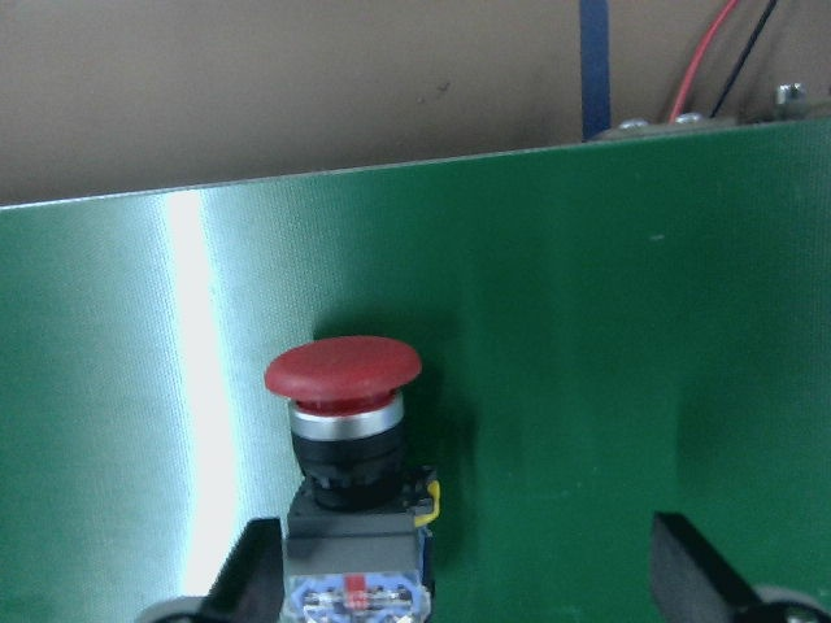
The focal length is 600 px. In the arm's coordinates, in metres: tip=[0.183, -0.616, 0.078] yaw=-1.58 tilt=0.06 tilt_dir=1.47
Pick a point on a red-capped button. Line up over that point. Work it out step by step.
Red-capped button: pixel (353, 373)
Where the gripper would land: (462, 507)
Error right in the image ≈ -0.024 m
Error up in the image ≈ 0.046 m
Image right, in the arm's axes = (cos(yaw), sin(yaw)) = (cos(-1.58), sin(-1.58)) = (-0.009, -1.000)
Image up, in the arm's axes = (-sin(yaw), cos(yaw)) = (1.000, -0.009)
Move = error right × image right + error up × image up = -0.024 × (-0.009, -1.000) + 0.046 × (1.000, -0.009) = (0.046, 0.024) m
Target = tip + move = (0.183, -0.616) + (0.046, 0.024) = (0.229, -0.592) m
Length of the move = √(0.046² + 0.024²) = 0.052 m
Lined up before the move (within 0.02 m)? 0.052 ≥ 0.02, so no
